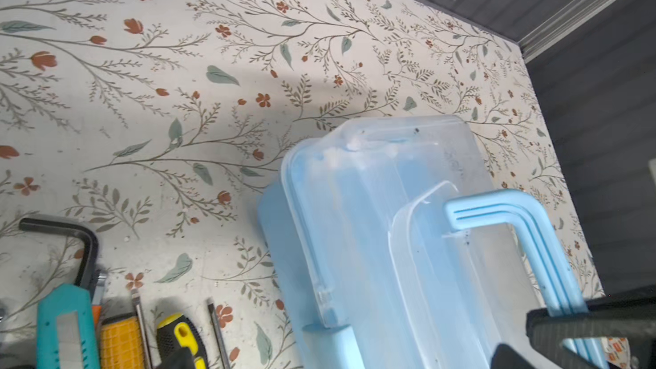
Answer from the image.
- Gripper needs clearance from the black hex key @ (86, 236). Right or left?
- Right
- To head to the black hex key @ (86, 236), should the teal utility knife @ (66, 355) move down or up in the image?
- Up
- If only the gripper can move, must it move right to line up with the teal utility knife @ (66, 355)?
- No
